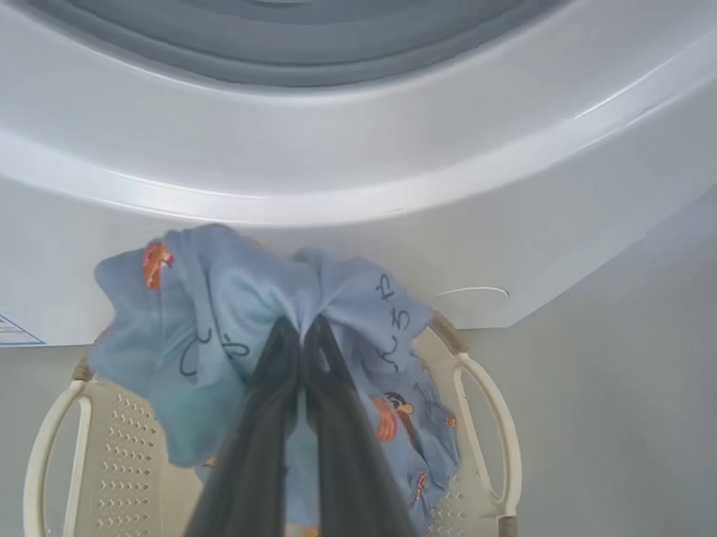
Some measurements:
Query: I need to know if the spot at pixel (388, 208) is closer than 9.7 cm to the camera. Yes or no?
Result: no
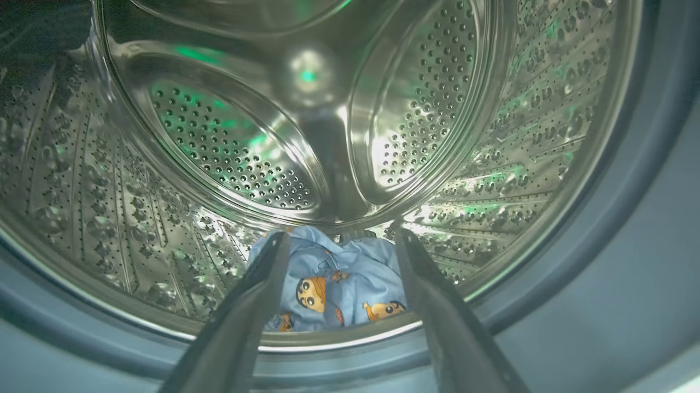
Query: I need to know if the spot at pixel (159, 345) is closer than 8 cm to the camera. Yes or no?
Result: no
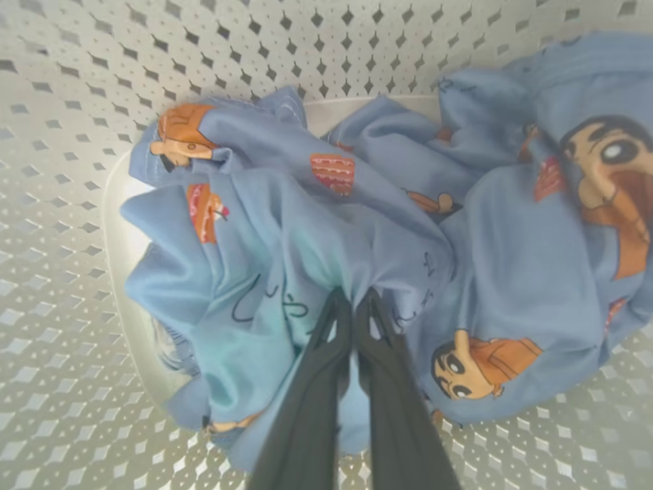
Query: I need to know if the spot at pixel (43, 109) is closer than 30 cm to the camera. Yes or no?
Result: yes
